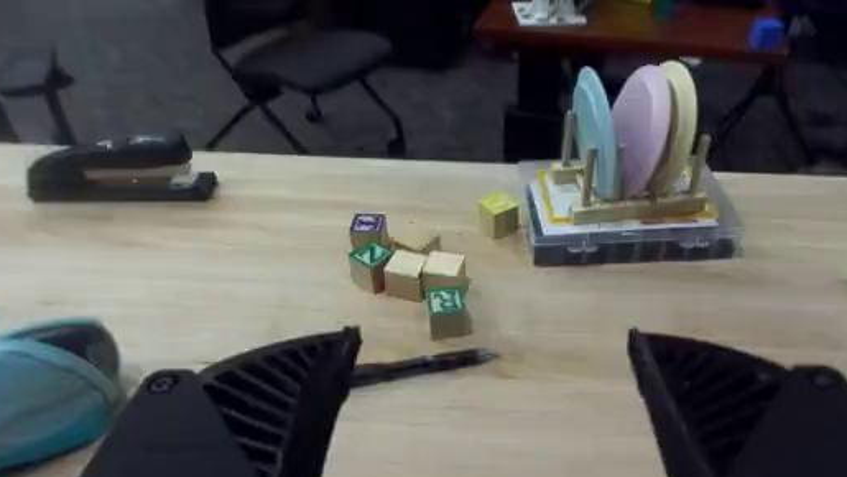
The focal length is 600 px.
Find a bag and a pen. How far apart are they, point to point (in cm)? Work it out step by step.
Bag: pixel (22, 397), depth: about 37.0 cm
Pen: pixel (425, 367), depth: about 45.8 cm
Gap in the image plane: about 23.9 cm
Depth gap = 45.8 - 37.0 = 8.8 cm
Distance = sqrt(gap in the image plane^2 + depth gap^2) = sqrt(23.9^2 + 8.8^2) = 25.5 cm
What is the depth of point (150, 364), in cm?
46.6
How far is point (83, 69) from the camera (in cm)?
284.6
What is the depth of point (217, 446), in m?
0.121
